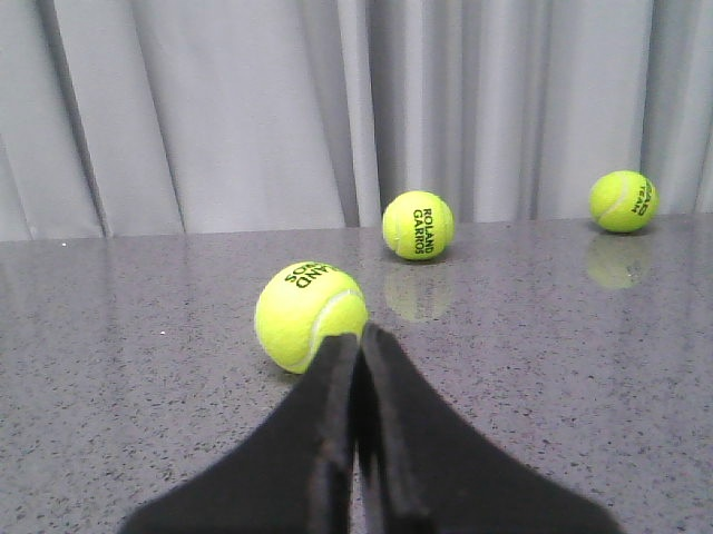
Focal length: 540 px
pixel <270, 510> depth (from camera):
58 millimeters
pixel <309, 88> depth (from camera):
615 millimeters
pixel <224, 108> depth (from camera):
622 millimeters
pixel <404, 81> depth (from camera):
620 millimeters
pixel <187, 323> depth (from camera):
417 millimeters
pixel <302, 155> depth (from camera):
635 millimeters
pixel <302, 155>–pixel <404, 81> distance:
144 millimeters
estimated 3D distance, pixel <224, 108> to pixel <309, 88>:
99 millimeters
